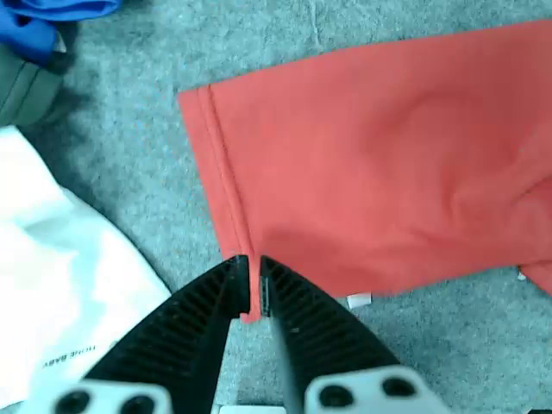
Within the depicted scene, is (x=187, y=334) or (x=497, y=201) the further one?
(x=497, y=201)

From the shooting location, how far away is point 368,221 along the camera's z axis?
0.223 metres

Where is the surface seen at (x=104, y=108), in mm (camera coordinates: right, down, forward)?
(-93, -54, 228)

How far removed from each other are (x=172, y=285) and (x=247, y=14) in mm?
166

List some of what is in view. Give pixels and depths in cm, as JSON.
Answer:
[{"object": "olive cloth", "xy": [25, 86], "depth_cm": 19.3}, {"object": "white cloth", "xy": [61, 285], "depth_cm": 22.6}]

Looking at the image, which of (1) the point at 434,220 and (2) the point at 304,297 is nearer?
(2) the point at 304,297

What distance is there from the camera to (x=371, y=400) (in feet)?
0.232

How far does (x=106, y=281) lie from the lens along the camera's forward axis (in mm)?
237

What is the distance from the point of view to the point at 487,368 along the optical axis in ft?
0.846

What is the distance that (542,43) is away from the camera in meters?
0.205

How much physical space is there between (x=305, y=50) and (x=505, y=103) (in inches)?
4.40

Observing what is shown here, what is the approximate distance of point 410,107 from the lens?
212mm

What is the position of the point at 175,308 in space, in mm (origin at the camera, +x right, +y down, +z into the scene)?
(-23, 27, 100)

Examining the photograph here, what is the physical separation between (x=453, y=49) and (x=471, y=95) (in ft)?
0.086

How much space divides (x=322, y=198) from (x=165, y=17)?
0.133 m

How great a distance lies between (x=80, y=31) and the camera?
0.219 meters

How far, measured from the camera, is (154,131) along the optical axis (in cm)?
23.0
